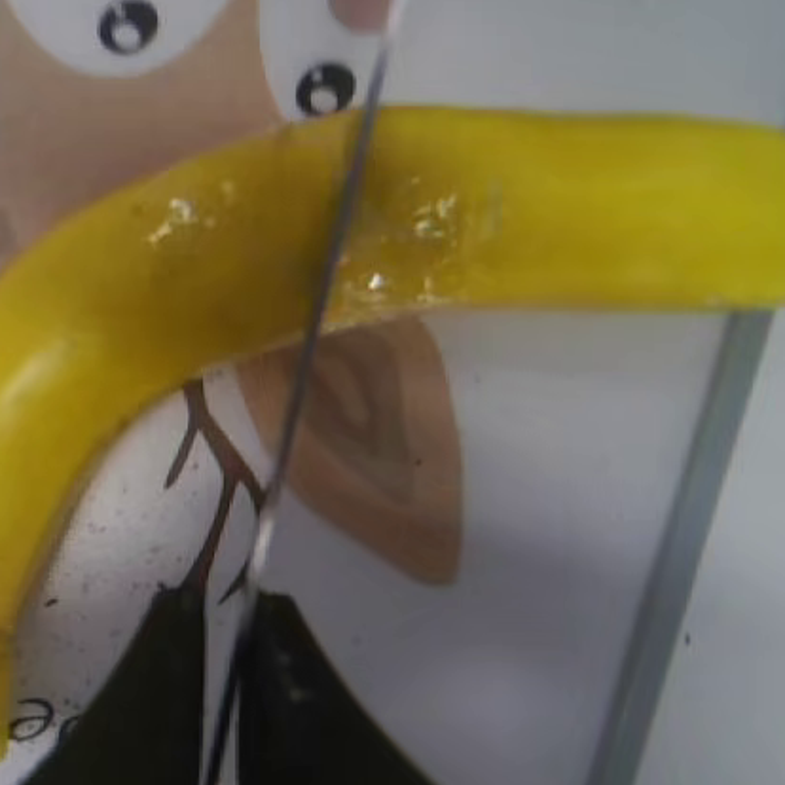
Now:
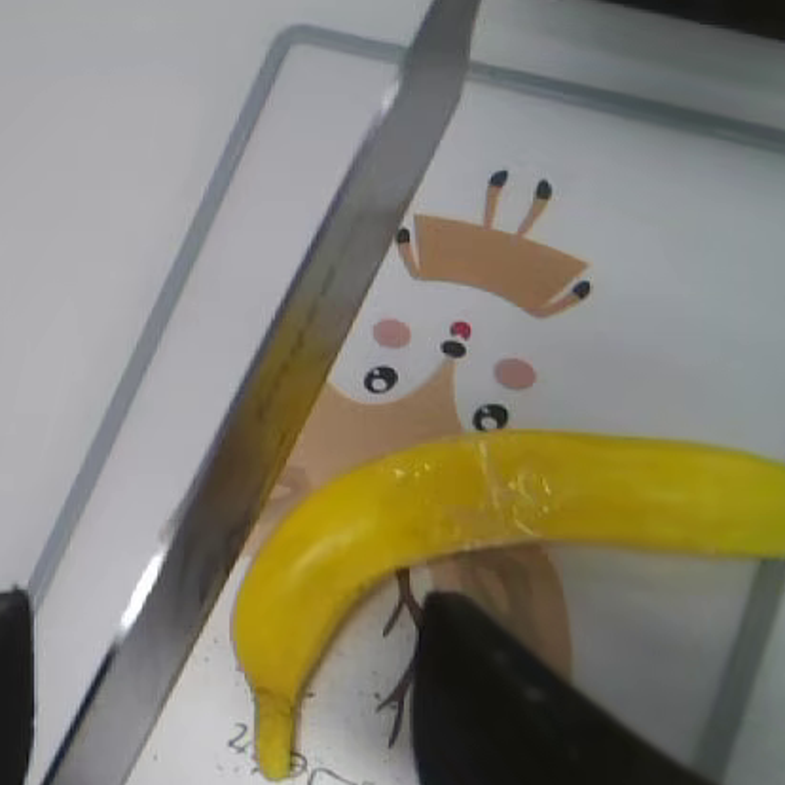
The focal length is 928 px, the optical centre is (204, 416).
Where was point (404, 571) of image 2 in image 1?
[195, 382]
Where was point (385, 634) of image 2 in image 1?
[169, 485]
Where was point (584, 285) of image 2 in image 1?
out of view
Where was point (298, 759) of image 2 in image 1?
[37, 708]
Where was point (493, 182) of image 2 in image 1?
out of view
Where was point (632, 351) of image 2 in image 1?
out of view
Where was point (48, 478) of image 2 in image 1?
out of view
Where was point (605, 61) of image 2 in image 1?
out of view
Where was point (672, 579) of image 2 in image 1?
[611, 347]
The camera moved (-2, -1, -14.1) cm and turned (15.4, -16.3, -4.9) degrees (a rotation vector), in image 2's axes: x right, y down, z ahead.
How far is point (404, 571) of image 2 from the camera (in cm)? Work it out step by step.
In image 1: (195, 382)
Lens distortion: small
Without the rotation = (195, 382) rotated by (-15.4, 16.3, 4.9) degrees = (462, 652)
Parallax in y = 652 - 571 = 81 px
Pixels from centre = 652 - 416 = 236 px
Depth = (focal length · move down - pixels from centre · move ahead) / parallax = (928 · (-1) - 236 · (-14.1)) / 81 = (-928 - (-3327.6)) / 81 = 2399.6 / 81 = 29.6 cm
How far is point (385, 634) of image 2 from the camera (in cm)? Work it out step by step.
In image 1: (169, 485)
Lens distortion: small
Without the rotation = (169, 485) rotated by (-15.4, 16.3, 4.9) degrees = (427, 764)
Parallax in y = 764 - 634 = 130 px
Pixels from centre = 764 - 416 = 348 px
Depth = (focal length · move down - pixels from centre · move ahead) / parallax = (928 · (-1) - 348 · (-14.1)) / 130 = (-928 - (-4906.8)) / 130 = 3978.8 / 130 = 30.6 cm
